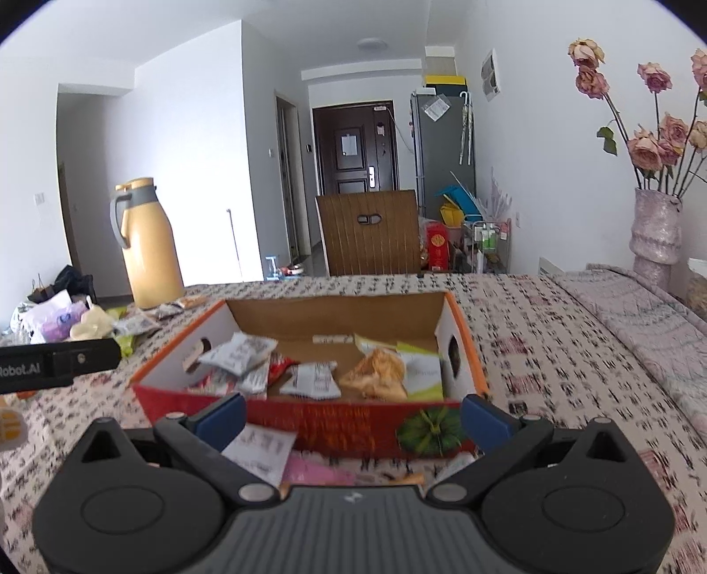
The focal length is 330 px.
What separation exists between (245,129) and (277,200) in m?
0.94

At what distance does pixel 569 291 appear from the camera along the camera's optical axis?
1.831 feet

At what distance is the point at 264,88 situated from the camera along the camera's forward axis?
8.639ft

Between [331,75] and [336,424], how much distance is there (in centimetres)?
479.5

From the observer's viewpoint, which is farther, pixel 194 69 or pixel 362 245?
pixel 194 69

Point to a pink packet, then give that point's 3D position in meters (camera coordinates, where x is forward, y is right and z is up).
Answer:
[318,473], at (0.226, -0.027, -0.115)

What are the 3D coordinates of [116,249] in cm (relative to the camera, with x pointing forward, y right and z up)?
(297.5, -271.9, 80.0)

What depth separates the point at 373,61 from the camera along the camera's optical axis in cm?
341.9

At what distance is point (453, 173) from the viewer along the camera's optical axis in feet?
8.94

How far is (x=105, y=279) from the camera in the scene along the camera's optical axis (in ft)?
10.38

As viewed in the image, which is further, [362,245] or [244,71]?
[244,71]

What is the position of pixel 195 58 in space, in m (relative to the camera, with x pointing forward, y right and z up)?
(2.057, -1.488, 2.435)

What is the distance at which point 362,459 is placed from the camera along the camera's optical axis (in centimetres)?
26.1

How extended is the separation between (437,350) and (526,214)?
1546 mm

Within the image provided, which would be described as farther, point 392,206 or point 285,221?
point 285,221

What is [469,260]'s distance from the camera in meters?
2.01

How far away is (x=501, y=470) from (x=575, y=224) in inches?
52.67

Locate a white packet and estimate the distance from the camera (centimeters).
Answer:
(261, 451), 22.3 centimeters

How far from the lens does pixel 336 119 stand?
13.491 feet
